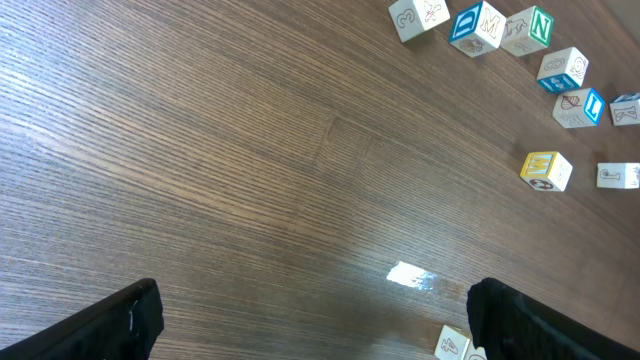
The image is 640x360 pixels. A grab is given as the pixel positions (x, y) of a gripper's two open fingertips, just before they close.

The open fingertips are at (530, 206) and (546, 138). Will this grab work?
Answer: Yes

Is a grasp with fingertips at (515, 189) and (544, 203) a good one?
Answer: No

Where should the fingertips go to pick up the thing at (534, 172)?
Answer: [[533, 194], [543, 150]]

